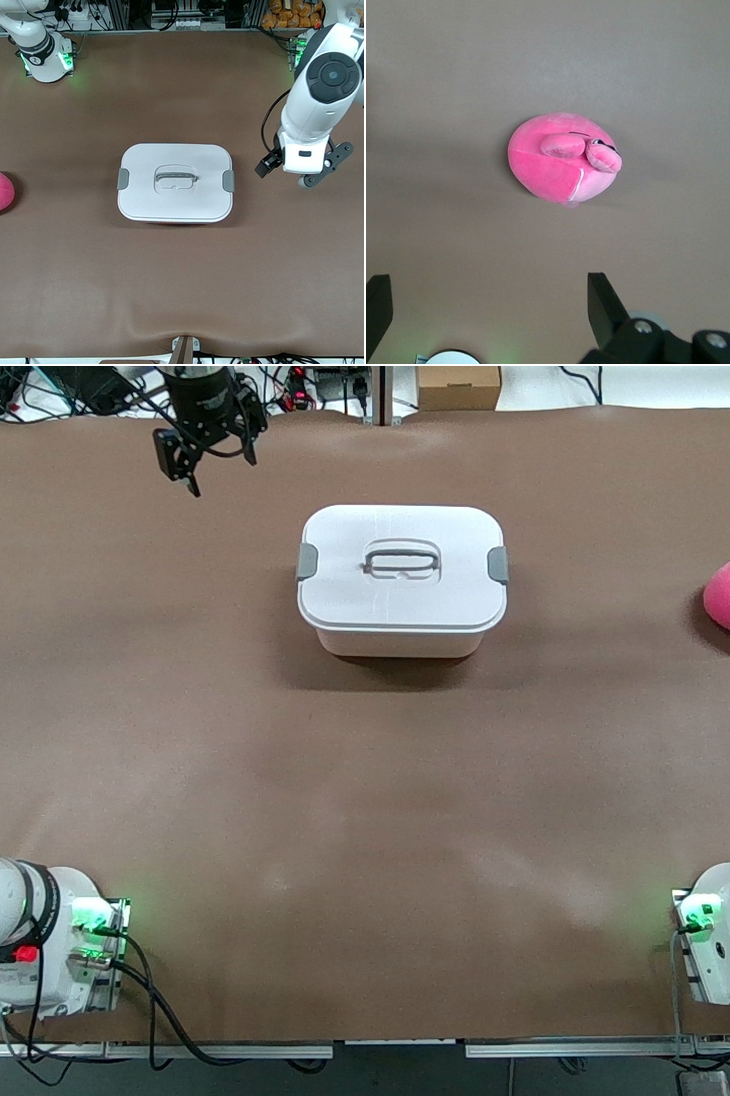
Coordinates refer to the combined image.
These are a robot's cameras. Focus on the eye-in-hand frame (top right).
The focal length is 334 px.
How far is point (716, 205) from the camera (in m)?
0.646
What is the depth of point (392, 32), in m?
0.616
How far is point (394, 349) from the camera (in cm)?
72.1
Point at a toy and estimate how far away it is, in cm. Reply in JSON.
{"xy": [561, 157], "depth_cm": 47.8}
